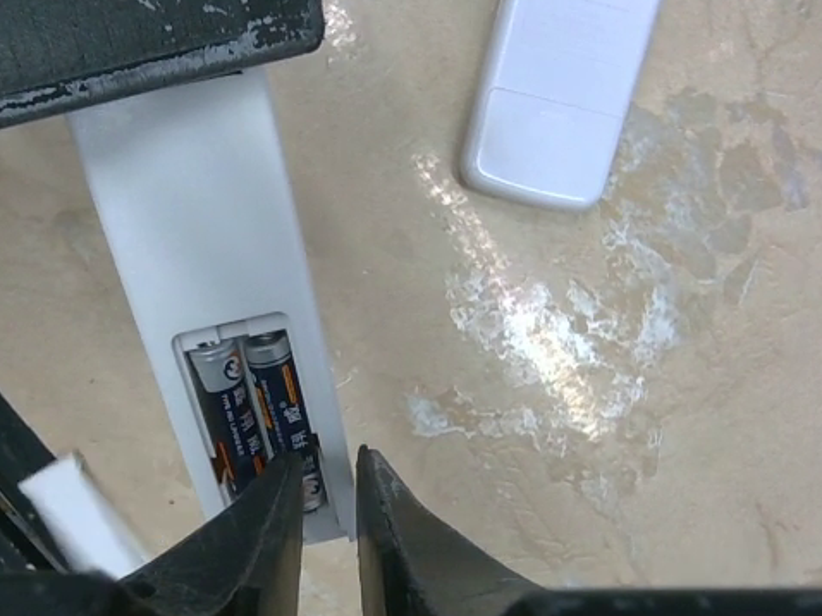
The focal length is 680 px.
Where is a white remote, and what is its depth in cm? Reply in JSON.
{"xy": [578, 16], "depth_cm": 23.2}
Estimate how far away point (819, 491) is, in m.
0.291
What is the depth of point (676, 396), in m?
0.282
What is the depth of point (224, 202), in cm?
12.2
